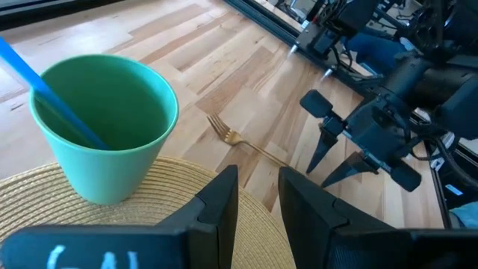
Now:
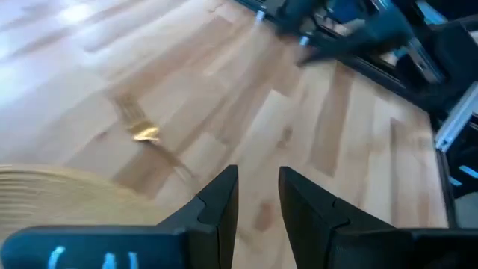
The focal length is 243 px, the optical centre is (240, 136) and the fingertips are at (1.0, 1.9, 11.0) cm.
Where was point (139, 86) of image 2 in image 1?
[218, 101]
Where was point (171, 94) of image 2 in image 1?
[242, 109]
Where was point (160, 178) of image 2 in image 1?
[249, 170]
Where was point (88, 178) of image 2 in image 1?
[200, 168]
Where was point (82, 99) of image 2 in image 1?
[183, 108]
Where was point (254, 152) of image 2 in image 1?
[305, 158]
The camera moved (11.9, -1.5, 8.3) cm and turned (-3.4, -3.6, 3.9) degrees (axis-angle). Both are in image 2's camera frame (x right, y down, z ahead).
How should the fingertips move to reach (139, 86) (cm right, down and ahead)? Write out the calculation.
Match in image 1: (218, 101)
Lens distortion: small
With the camera's turn undone = (218, 101) rotated by (3.4, 3.6, -3.9) degrees = (230, 87)
Parallax in x = 230 - 139 = 91 px
Pixels from centre = 230 - 240 = -10 px
Depth = (focal length · move right - pixels from centre · move ahead) / parallax = (243 · 11.9 - (-10) · 8.3) / 91 = (2891.7 - (-83)) / 91 = 2974.7 / 91 = 32.7 cm
Right of the camera ≈ -13.7 cm
Down from the camera ≈ -6.8 cm
Offset = (right, down, depth) - fingertips = (-13.7, -6.8, 32.7) - (1.0, 1.9, 11.0) = (-14.7, -8.7, 21.7) cm
Would closing now pinch that exact spot? no
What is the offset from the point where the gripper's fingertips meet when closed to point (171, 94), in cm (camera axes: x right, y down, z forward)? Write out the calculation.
Match in image 1: (242, 109)
Lens distortion: small
With the camera's turn undone = (242, 109) rotated by (3.4, 3.6, -3.9) degrees = (255, 94)
Parallax in x = 255 - 171 = 84 px
Pixels from centre = 255 - 240 = 15 px
Depth = (focal length · move right - pixels from centre · move ahead) / parallax = (243 · 11.9 - 15 · 8.3) / 84 = (2891.7 - 124.5) / 84 = 2767.2 / 84 = 32.9 cm
Right of the camera = (x - centre x) · depth / focal length = (171 - 240) · 32.9 / 243 = -9.3 cm
Down from the camera = (y - centre y) · depth / focal length = (94 - 136) · 32.9 / 243 = -5.7 cm
Offset = (right, down, depth) - fingertips = (-9.3, -5.7, 32.9) - (1.0, 1.9, 11.0) = (-10.3, -7.6, 21.9) cm
Would closing now pinch that exact spot? no
